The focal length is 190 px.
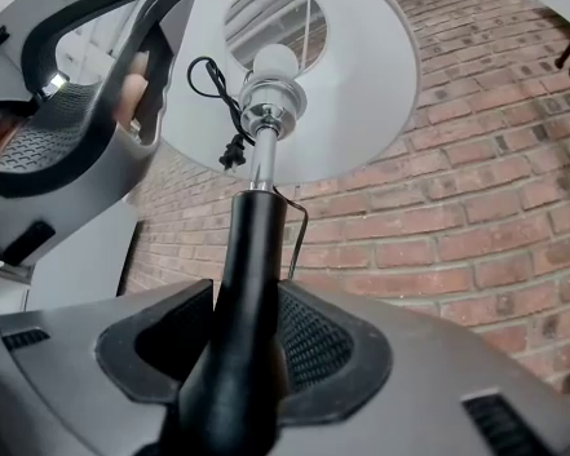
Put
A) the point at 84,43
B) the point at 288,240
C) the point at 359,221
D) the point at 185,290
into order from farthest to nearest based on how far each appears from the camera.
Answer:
the point at 84,43, the point at 288,240, the point at 359,221, the point at 185,290

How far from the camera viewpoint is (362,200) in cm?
43.7

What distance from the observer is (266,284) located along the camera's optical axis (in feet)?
0.35

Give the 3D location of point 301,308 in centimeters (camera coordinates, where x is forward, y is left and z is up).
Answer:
(9.1, -0.8, -3.7)

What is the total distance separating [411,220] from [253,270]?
38.1 cm

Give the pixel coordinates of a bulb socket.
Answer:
(273,96)

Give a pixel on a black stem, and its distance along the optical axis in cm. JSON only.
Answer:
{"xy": [244, 284], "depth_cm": 10.3}

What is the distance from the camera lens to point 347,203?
45.5 centimetres

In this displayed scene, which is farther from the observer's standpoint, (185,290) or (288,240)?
(288,240)

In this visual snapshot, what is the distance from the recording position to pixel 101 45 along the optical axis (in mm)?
823

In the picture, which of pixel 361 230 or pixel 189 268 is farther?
pixel 189 268

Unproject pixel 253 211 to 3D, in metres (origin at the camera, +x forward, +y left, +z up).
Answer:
(0.102, 0.016, 0.009)

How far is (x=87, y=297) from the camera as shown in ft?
2.43

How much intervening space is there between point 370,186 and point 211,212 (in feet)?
1.84

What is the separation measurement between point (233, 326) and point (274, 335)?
2.5 centimetres

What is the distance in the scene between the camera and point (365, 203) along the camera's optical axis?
43.2 centimetres

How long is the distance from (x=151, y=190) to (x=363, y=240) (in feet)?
4.66

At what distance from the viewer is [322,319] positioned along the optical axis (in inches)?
3.11

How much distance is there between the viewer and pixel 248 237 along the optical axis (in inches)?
4.03
